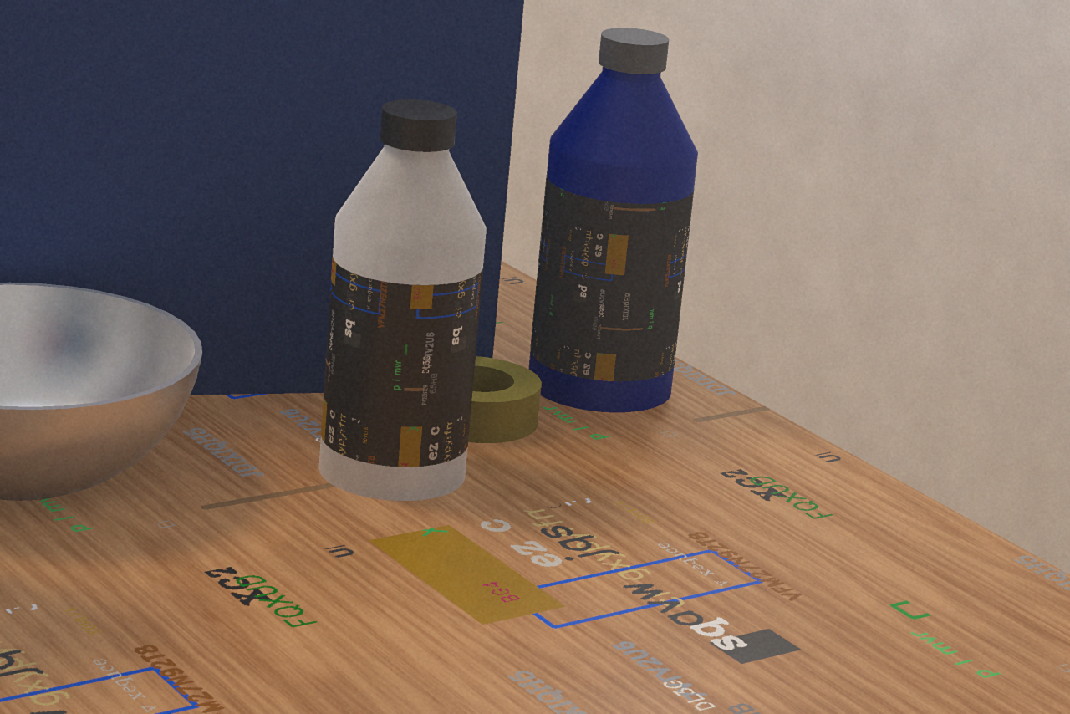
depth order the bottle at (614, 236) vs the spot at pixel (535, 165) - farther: spot at pixel (535, 165)
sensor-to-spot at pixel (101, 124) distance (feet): 3.9
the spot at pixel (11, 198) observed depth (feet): 3.9
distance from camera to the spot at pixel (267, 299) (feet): 4.0
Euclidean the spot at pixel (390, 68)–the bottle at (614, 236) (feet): 0.4
